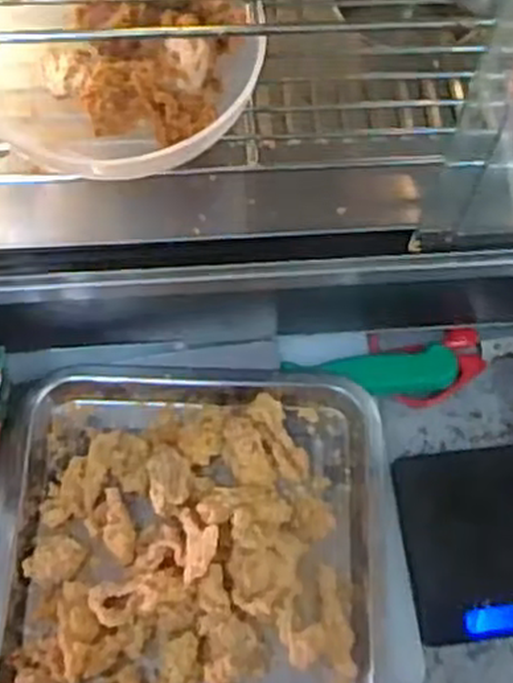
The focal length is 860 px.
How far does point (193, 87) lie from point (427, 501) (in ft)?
1.05

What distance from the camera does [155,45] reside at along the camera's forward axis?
51.5 centimetres

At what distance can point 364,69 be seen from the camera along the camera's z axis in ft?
1.96

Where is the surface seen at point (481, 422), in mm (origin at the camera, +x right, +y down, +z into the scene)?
(167, 59, 639)

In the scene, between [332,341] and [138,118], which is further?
[332,341]

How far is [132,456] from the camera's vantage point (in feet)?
1.98

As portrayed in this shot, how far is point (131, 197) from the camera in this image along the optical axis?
0.70 m

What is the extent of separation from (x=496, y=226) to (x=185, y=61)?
0.28 meters

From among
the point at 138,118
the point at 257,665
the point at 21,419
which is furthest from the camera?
the point at 21,419

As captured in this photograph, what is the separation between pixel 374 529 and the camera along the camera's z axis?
1.904 feet

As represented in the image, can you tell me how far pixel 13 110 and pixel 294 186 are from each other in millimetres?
290

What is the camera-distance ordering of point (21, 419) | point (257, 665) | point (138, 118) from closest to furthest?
point (138, 118), point (257, 665), point (21, 419)

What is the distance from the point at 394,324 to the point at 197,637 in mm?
269

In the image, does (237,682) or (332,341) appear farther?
(332,341)

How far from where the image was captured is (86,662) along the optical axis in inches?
21.08

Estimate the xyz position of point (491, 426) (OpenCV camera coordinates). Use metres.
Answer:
(0.174, 0.062, 0.638)

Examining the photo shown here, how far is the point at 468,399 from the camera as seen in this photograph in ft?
2.12

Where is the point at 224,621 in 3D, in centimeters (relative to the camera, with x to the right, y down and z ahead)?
(-2.0, 17.5, 55.5)

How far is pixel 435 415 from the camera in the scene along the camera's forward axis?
2.108ft

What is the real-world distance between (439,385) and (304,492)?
0.13 meters

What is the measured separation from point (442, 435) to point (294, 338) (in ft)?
0.43

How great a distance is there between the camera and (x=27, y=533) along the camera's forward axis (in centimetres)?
59.6
